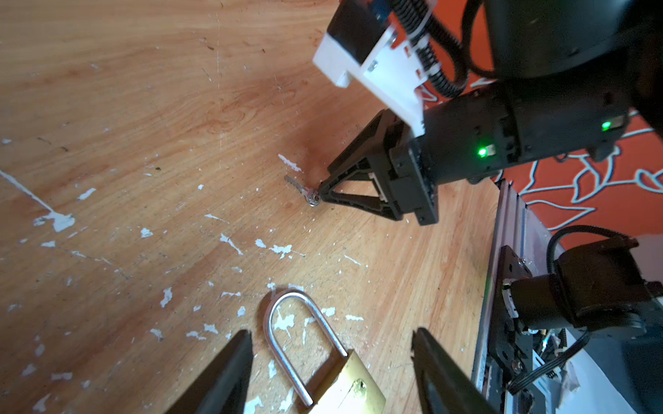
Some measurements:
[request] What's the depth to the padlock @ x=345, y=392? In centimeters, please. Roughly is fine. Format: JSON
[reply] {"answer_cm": 19}
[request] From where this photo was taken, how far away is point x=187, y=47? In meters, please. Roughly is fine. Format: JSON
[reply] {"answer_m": 0.26}
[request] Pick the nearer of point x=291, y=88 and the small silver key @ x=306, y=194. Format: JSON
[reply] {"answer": "small silver key @ x=306, y=194"}
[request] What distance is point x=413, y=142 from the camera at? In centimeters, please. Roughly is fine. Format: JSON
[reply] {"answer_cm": 17}
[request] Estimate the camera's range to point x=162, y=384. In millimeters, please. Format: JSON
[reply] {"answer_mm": 150}
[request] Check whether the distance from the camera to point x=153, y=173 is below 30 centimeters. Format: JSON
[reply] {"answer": true}
